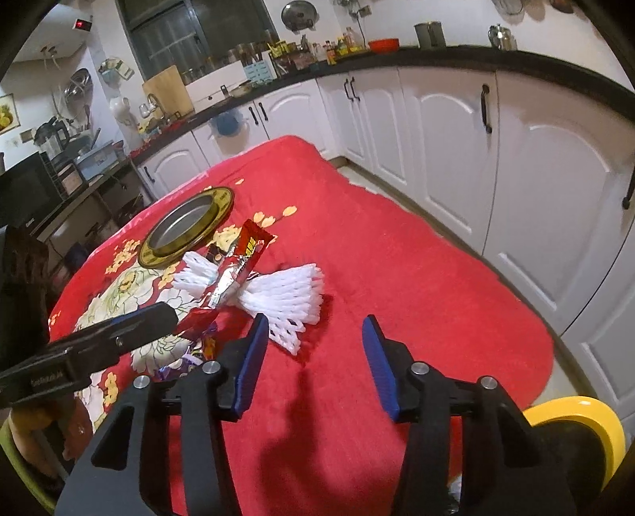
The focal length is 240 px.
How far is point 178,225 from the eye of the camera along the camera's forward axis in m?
0.37

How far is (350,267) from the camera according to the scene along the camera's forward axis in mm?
198

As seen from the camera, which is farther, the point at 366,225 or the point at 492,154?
the point at 492,154

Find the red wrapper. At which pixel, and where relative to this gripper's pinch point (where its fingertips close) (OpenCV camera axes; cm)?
(242,258), offset (-5.9, -3.8, 5.7)

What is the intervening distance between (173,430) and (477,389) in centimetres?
20.3

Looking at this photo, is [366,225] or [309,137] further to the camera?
[309,137]

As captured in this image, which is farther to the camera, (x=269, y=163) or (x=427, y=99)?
(x=427, y=99)

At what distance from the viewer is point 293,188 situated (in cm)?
31.8

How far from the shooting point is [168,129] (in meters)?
1.16

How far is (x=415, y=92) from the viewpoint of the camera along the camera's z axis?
1.943 ft

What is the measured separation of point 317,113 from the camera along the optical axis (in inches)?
52.67

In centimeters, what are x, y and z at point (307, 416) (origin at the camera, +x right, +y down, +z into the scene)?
(-0.5, 9.5, 12.7)

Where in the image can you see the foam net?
[286,294]

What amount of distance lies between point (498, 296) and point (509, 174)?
0.50 meters

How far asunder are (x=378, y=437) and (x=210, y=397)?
0.10m

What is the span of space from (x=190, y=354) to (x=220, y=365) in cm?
10.5

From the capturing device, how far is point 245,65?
4.605ft

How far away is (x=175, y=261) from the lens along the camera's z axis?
0.29 meters

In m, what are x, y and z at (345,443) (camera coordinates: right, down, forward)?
(0.017, 0.104, 0.109)
